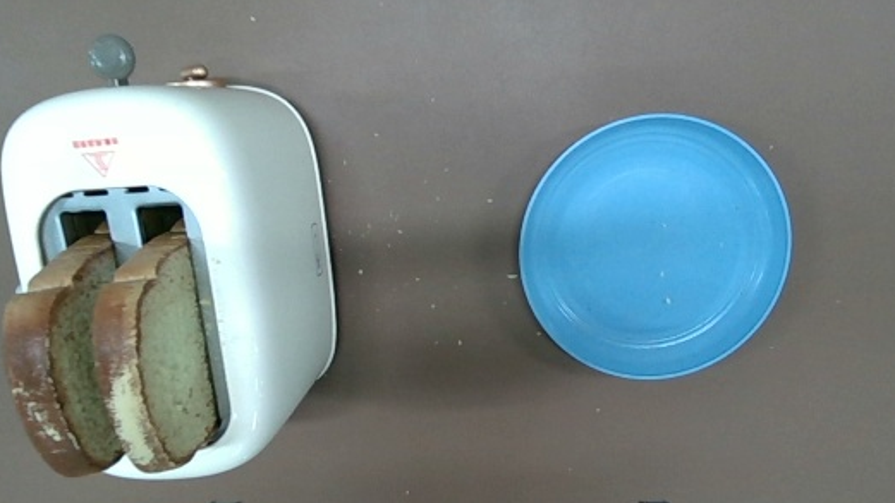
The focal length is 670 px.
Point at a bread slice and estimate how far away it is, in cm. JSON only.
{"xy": [45, 321], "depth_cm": 29.2}
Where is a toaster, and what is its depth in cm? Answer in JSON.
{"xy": [198, 150], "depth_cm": 33.6}
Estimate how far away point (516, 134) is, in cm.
48.9
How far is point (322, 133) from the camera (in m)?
0.490
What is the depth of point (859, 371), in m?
0.527
